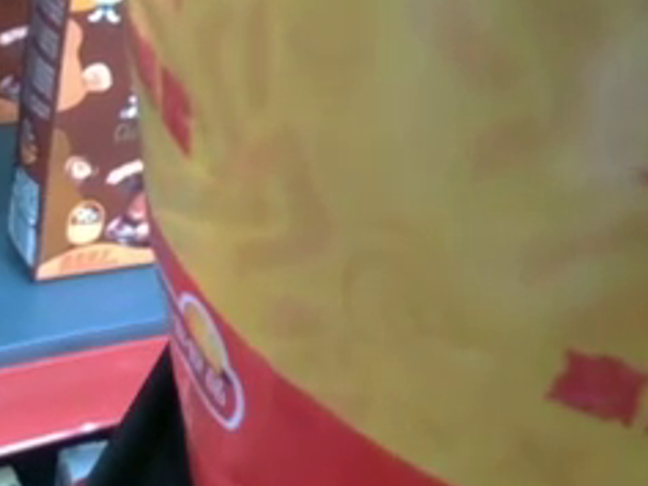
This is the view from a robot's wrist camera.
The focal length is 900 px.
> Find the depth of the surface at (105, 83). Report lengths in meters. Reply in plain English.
Looks like 0.40 metres.
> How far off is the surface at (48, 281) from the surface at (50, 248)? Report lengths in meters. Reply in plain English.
roughly 0.02 metres
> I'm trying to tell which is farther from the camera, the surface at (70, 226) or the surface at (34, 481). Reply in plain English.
Looks like the surface at (34, 481).
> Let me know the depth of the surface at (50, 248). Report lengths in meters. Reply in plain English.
Depth: 0.44 metres.
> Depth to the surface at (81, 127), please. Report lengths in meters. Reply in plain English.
0.41 metres, roughly.
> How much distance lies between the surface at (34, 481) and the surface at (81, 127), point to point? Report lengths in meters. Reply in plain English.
Just about 0.38 metres.
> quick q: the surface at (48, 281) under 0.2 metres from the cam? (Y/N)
N
